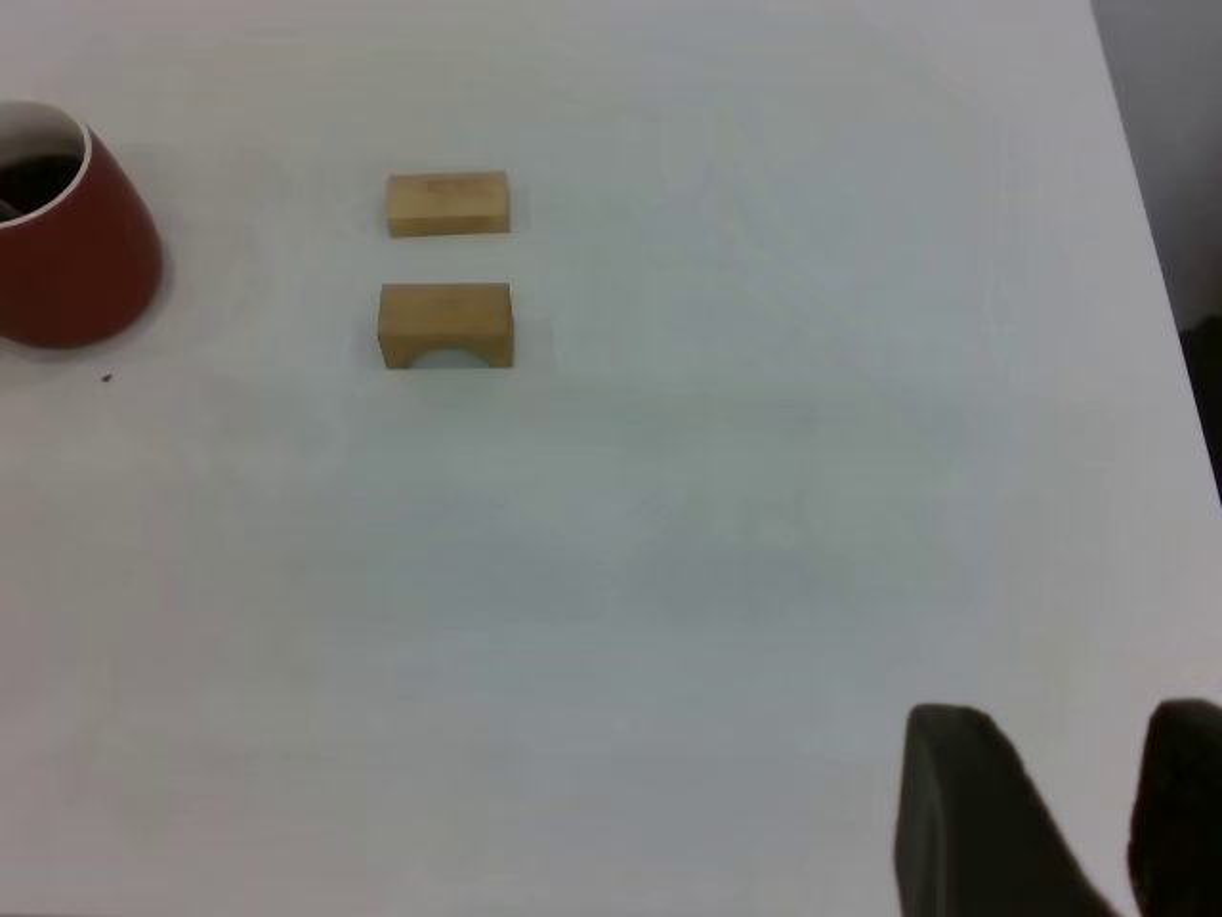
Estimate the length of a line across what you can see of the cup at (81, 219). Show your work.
True size ≈ 10.1 cm
Opposite edges: (81, 123), (81, 344)
Size in the image = 344 - 123 = 221 px
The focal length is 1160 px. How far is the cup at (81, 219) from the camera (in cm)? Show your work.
Depth = focal length × true size / size in the image = 1160 × 10.1 / 221 = 53.0 cm
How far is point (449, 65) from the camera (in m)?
0.65
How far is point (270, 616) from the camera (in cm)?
49.2
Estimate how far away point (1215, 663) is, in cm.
49.5
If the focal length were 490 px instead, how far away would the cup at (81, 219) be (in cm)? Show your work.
Depth = focal length × true size / size in the image = 490 × 10.1 / 221 = 22.4 cm
